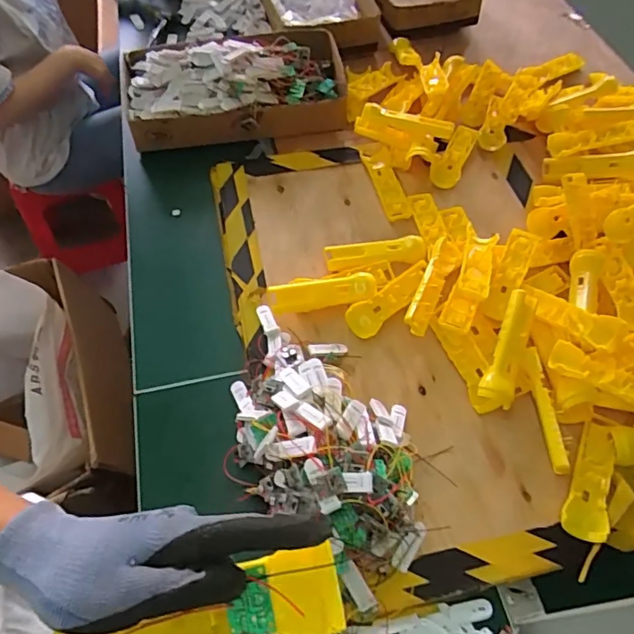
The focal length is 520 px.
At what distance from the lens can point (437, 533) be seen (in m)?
0.606

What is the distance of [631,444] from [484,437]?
17.1cm

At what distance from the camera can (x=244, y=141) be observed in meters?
0.987

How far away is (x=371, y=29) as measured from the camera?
1.082 meters

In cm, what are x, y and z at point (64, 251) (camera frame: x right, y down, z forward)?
(-78.6, -20.5, 163.5)

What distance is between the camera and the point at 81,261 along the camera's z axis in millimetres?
1674

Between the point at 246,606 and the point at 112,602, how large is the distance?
2.84 inches

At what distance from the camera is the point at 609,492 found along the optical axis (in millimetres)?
613

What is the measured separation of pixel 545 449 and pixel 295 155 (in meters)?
0.639

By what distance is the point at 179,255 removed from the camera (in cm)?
91.9

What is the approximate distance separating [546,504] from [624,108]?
0.677m

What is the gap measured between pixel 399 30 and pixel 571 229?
0.608 meters

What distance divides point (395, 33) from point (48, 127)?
83.6 cm

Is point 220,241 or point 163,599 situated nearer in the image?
point 163,599

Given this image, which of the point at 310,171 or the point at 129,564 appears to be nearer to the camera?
the point at 129,564

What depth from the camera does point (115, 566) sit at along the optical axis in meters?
0.274

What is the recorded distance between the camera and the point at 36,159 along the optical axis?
1239 mm

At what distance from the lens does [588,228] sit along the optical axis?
0.768m

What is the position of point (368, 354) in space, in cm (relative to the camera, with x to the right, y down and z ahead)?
(7.3, 5.4, 74.4)

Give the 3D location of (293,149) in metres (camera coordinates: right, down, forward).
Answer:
(-0.046, -0.324, 1.014)

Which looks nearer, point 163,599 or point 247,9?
point 163,599

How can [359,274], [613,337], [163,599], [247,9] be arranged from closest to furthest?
[163,599] → [613,337] → [359,274] → [247,9]

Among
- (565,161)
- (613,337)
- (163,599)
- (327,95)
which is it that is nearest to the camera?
(163,599)
